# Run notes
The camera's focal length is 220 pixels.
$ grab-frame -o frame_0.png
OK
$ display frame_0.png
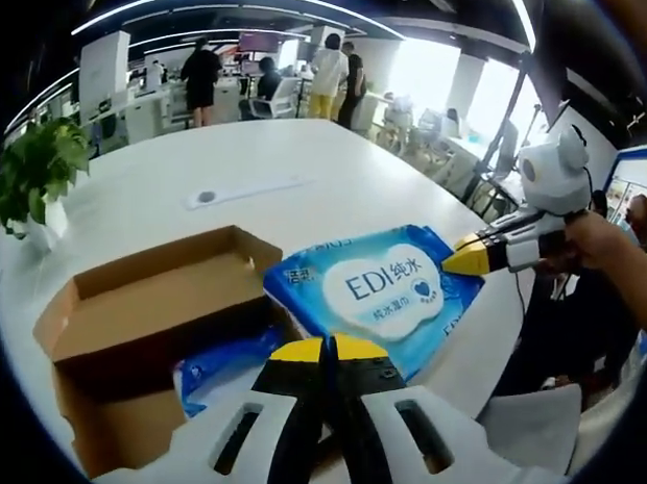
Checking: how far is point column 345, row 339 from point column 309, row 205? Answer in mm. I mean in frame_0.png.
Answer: 363
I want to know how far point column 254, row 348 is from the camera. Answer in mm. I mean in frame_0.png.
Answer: 180
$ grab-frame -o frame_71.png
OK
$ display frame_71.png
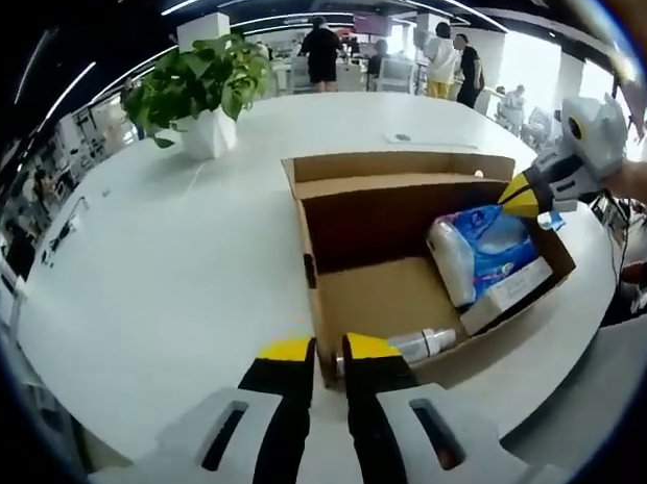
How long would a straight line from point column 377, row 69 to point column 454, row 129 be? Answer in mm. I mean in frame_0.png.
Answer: 2759
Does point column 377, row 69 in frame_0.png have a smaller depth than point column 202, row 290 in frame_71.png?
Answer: nope
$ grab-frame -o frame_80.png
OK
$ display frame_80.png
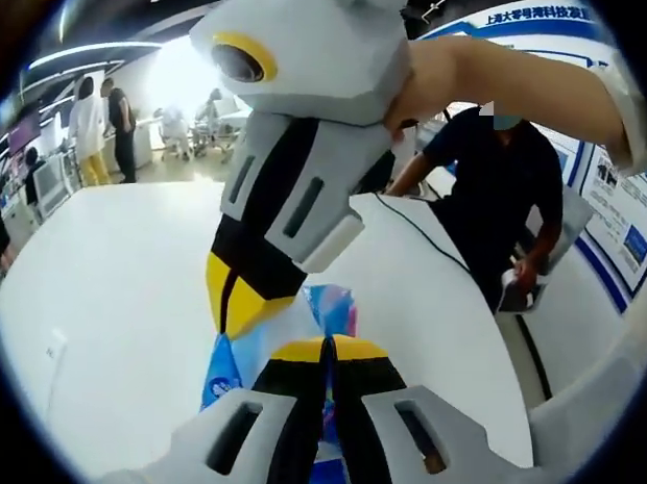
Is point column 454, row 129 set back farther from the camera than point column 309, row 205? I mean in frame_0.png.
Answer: yep
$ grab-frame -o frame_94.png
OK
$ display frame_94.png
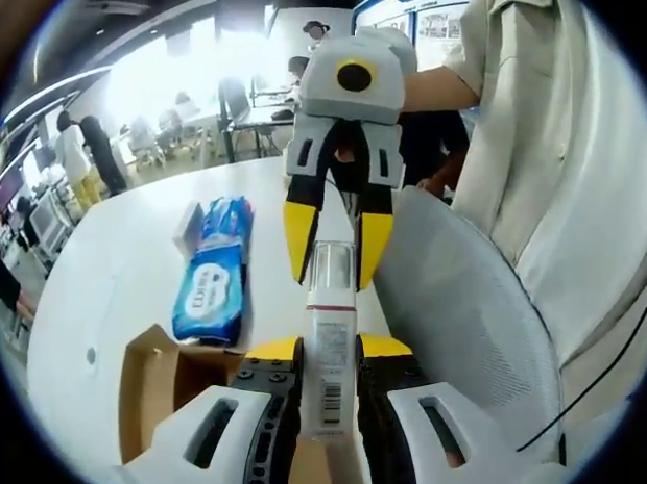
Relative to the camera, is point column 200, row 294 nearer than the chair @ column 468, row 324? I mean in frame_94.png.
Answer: nope
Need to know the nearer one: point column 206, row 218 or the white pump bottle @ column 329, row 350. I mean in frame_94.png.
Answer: white pump bottle @ column 329, row 350
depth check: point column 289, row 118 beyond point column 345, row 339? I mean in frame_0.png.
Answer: yep
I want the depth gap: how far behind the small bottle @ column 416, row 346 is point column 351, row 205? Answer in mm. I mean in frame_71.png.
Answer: 51
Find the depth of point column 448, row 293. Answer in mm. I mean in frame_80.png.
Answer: 254
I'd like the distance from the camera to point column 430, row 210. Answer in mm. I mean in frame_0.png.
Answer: 536
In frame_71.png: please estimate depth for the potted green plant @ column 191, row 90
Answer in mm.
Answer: 292
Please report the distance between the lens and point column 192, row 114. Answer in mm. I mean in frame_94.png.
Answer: 2484
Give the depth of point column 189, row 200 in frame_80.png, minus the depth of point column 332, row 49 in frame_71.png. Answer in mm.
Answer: -1471
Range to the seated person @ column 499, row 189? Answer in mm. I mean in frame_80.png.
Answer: 551
